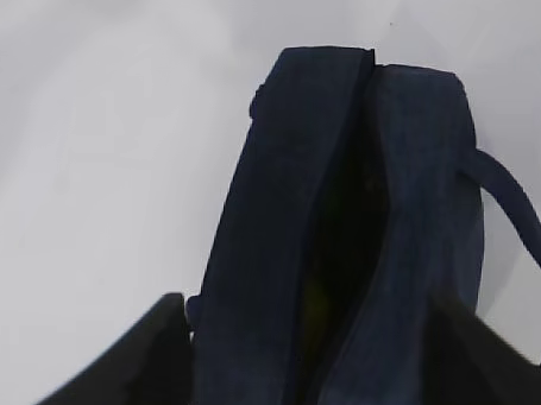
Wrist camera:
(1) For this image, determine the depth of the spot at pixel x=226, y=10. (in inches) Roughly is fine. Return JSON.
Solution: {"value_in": 22}
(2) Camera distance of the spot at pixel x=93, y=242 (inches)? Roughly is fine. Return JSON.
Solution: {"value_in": 22}
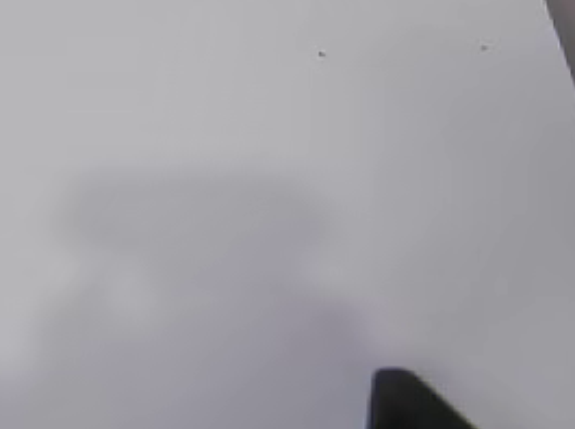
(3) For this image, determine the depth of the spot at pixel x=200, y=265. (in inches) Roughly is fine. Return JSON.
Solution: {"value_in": 16}
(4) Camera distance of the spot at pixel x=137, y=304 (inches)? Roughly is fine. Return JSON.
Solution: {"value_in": 15}
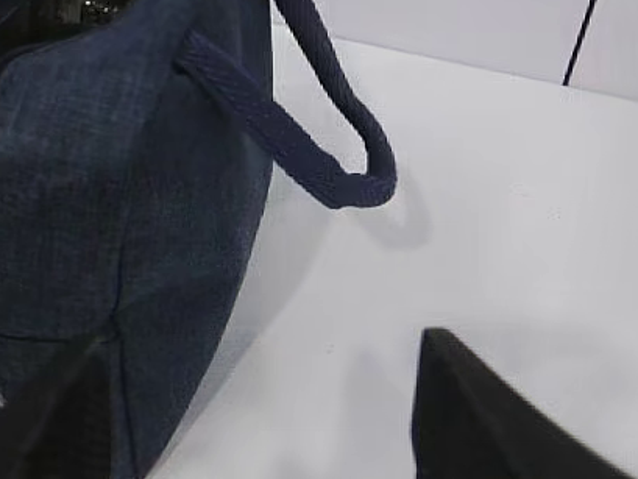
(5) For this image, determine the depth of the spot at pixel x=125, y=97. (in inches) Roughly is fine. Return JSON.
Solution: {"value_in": 8}
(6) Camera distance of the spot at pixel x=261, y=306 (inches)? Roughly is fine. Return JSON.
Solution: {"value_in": 15}
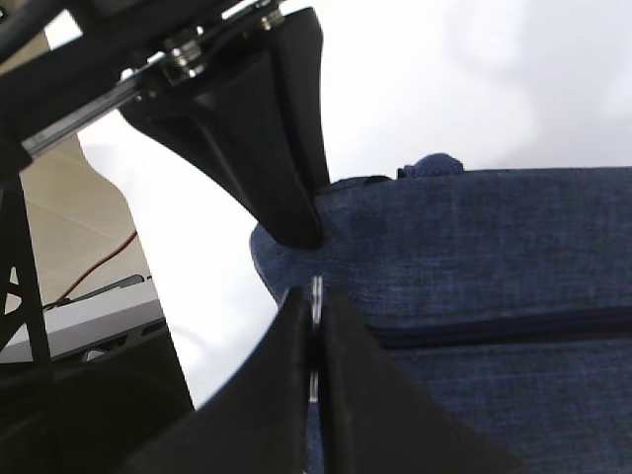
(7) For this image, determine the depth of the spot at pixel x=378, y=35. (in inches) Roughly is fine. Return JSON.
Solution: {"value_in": 16}
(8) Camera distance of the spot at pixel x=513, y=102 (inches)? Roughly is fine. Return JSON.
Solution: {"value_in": 15}
